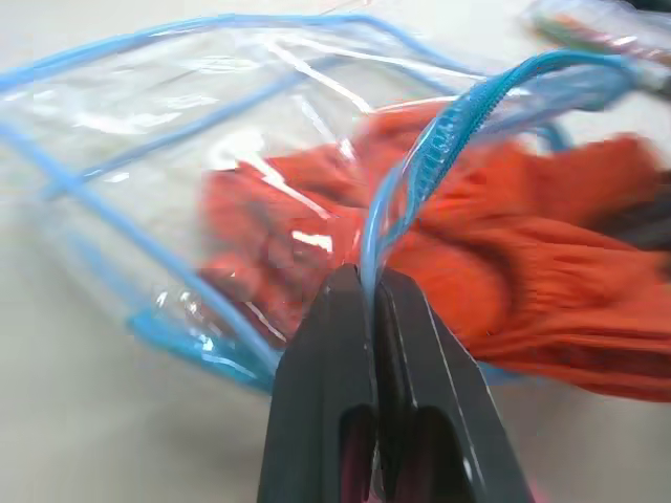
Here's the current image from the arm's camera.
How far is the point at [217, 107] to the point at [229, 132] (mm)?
24 mm
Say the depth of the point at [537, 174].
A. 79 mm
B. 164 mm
B. 164 mm
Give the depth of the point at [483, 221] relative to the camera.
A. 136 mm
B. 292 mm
A. 136 mm
